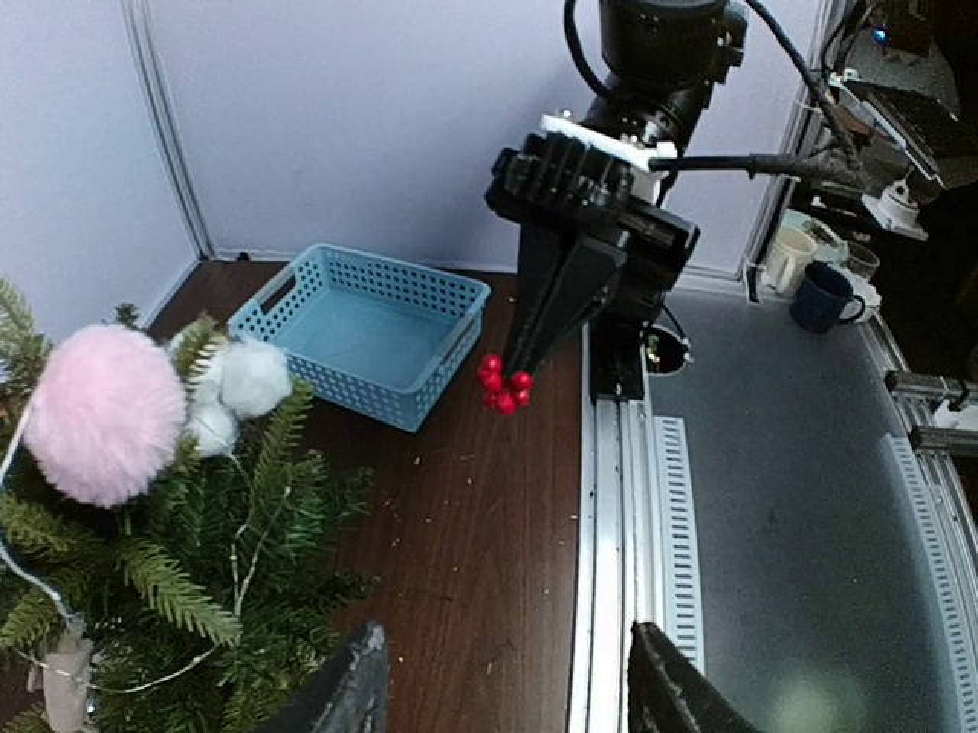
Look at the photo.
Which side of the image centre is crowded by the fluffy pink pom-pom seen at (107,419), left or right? Left
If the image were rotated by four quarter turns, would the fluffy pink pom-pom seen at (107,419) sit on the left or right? Left
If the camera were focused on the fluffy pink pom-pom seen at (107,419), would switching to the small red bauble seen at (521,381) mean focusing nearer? No
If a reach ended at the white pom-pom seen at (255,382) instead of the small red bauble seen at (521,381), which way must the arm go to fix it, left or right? Right
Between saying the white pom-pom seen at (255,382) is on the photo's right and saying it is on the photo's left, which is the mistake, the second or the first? The first
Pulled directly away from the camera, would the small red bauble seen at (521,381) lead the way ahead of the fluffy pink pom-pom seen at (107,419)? Yes
